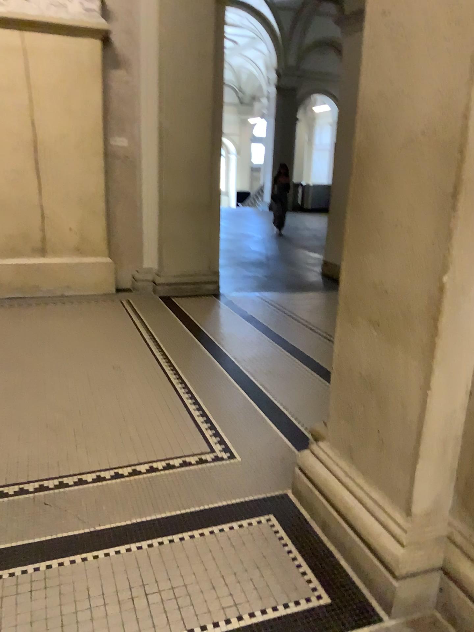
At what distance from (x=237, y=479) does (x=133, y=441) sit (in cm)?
61

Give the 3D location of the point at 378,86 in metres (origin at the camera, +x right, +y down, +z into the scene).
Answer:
(0.46, -0.74, 1.72)

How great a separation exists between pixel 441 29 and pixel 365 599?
1.76 meters

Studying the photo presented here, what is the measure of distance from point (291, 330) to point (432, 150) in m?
3.08

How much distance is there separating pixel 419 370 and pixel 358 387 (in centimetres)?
36

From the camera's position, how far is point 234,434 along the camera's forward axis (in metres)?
2.80

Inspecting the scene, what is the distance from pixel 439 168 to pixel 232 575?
148 cm

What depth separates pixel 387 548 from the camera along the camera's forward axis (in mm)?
1704

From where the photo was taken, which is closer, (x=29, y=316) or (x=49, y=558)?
(x=49, y=558)

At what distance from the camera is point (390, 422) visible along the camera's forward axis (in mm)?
1781

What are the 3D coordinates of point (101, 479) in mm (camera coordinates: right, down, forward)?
(-615, 740, 2365)

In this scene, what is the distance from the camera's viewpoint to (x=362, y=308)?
188 centimetres

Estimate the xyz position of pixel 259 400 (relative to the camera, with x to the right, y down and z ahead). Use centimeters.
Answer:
(13, 52, 322)

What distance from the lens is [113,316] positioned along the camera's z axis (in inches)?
189

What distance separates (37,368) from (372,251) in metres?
2.62

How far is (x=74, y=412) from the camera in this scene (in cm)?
297

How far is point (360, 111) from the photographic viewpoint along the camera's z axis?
1812 mm

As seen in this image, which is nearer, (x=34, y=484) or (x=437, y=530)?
(x=437, y=530)

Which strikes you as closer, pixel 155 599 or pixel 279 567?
pixel 155 599

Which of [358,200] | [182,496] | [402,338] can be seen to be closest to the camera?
[402,338]

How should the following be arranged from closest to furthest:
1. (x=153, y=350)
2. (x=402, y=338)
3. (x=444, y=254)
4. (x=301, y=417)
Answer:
(x=444, y=254)
(x=402, y=338)
(x=301, y=417)
(x=153, y=350)

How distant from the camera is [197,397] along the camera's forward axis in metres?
3.22

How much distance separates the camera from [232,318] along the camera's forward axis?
4.91 meters
